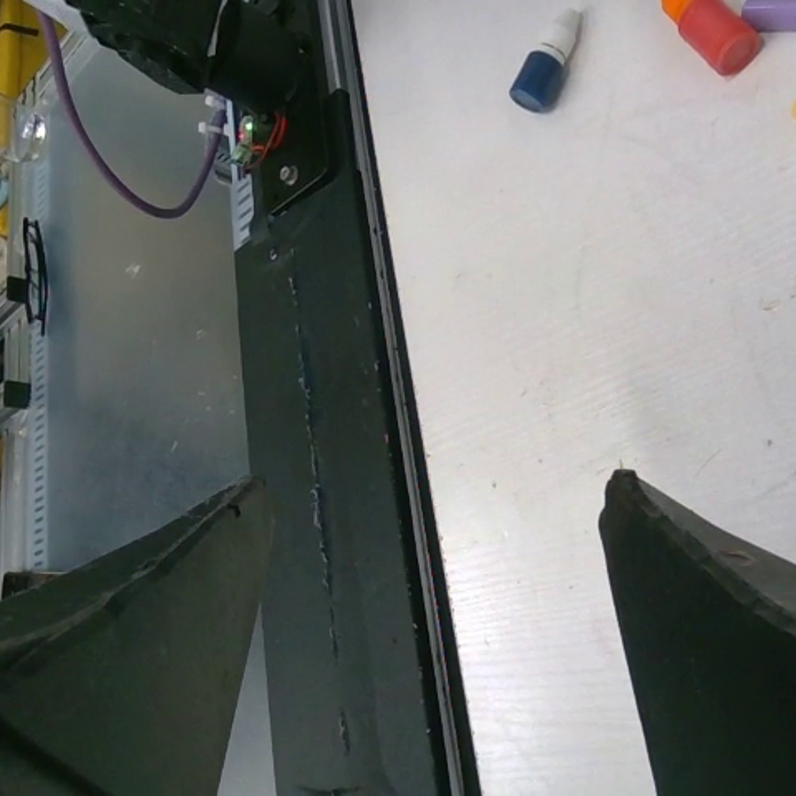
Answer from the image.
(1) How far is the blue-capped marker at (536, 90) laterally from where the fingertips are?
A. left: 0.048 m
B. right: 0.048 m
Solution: B
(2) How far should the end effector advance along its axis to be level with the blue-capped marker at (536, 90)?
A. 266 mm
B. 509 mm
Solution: A
